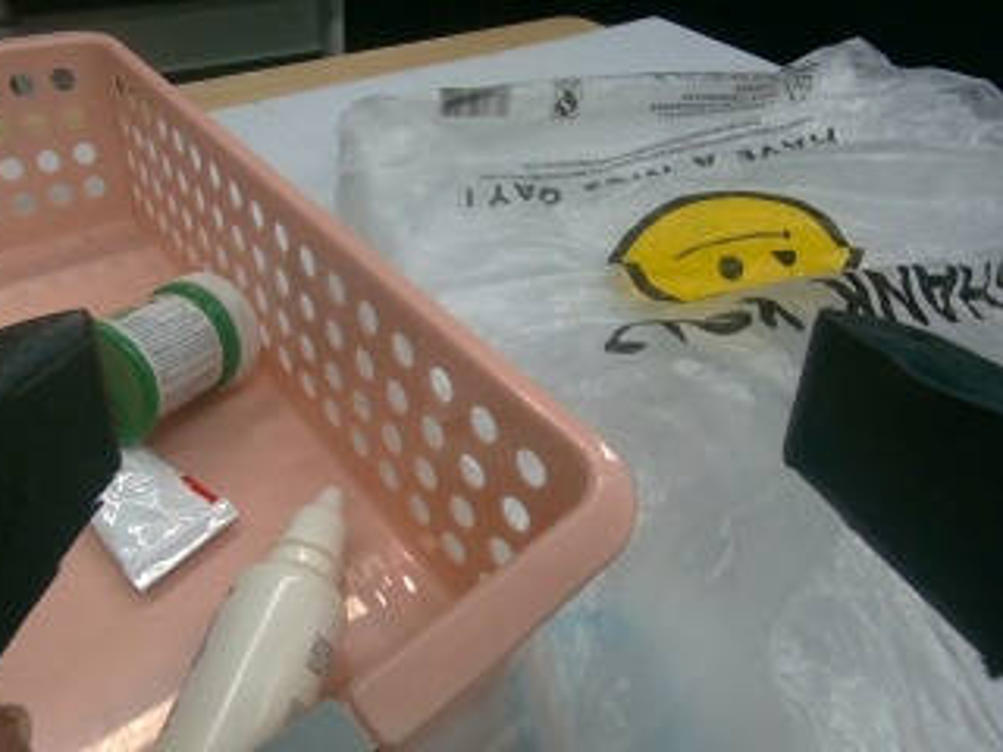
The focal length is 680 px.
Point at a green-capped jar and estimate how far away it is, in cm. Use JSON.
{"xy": [173, 346], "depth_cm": 20.3}
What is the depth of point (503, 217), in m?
0.340
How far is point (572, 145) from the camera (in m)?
0.388
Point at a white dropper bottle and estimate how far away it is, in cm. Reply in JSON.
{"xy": [271, 643], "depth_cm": 15.1}
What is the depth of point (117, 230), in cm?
31.2
